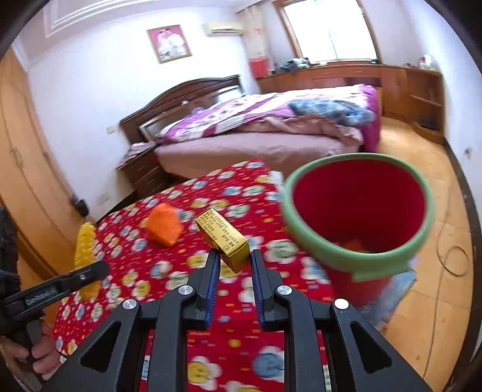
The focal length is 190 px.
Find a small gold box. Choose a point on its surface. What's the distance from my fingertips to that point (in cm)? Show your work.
Where the fingertips would meet: at (238, 257), depth ≈ 12.9 cm
Small gold box: at (224, 237), depth ≈ 11.5 cm
Ahead = object depth - fingertip depth = 11.5 - 12.9 = -1.4 cm
Right of the fingertips ≈ -0.9 cm
Down from the fingertips ≈ -1.7 cm
Straight-line distance = sqrt(ahead^2 + right^2 + down^2) = sqrt((-1.4)^2 + (-0.9)^2 + (-1.7)^2) = 2.4 cm
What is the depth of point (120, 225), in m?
0.45
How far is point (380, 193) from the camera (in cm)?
28.8
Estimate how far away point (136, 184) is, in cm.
180.3
